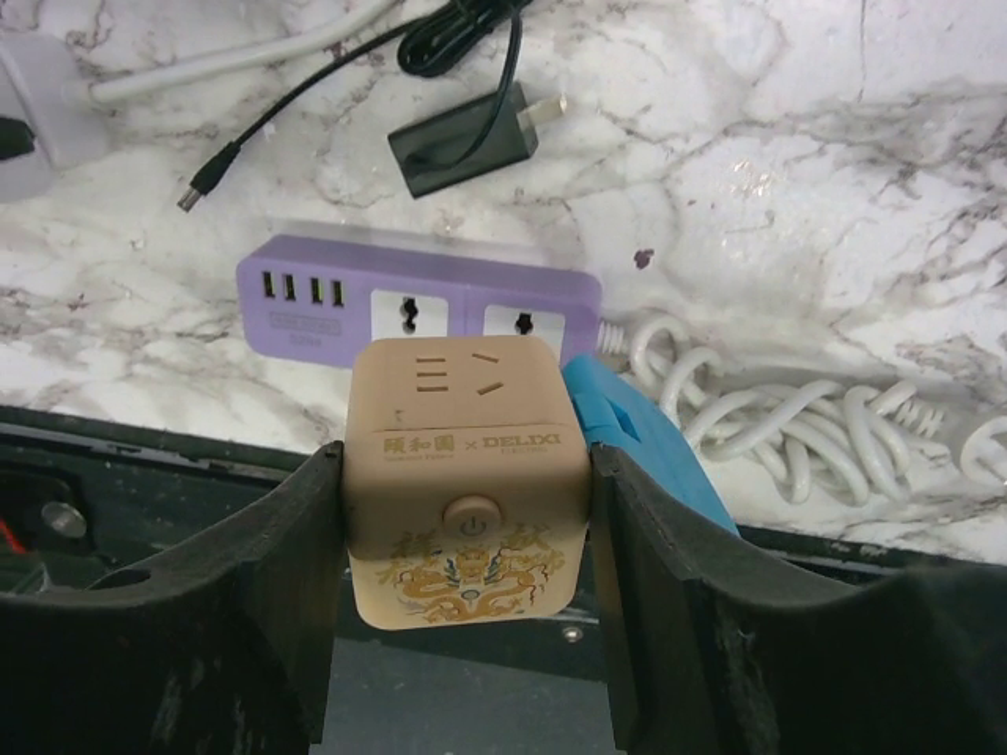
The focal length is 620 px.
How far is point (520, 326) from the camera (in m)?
0.259
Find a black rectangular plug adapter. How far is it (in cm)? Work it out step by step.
Pixel: (442, 137)
Edge pixels: (399, 169), (526, 118)
Size in pixels = √((526 − 399)² + (169 − 118)²) = 137 px
True size ≈ 5.0 cm
Depth = focal length × true size ÷ size in pixels = 620 × 5.0 ÷ 137 = 22.6 cm
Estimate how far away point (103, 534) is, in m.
0.412
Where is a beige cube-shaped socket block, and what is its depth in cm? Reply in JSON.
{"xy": [466, 472], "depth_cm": 13.1}
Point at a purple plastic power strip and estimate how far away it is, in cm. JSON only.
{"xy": [306, 290], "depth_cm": 26.6}
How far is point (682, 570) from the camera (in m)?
0.080
